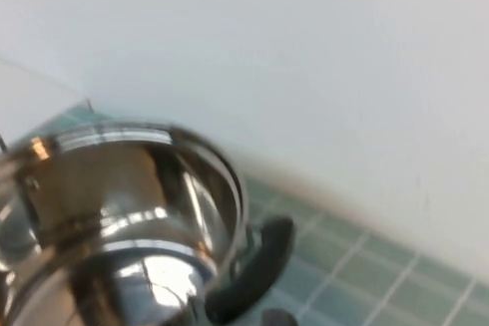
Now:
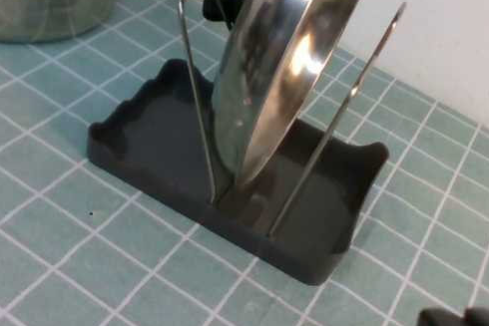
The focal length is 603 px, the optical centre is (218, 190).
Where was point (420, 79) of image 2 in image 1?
out of view
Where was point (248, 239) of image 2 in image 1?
out of view
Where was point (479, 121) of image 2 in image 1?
out of view
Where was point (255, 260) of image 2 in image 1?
out of view
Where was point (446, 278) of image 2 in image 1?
out of view
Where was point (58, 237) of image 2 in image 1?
out of view
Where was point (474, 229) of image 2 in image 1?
out of view
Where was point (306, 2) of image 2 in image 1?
out of view
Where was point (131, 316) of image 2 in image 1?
out of view
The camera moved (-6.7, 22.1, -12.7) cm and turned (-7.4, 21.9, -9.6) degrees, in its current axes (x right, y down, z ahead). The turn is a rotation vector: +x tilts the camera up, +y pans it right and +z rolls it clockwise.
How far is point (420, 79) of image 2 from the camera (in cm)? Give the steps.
Match in image 1: out of view, so can't triangulate
Depth ≈ 64.3 cm
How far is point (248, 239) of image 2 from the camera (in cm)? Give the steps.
Match in image 1: out of view, so can't triangulate
Depth ≈ 41.7 cm
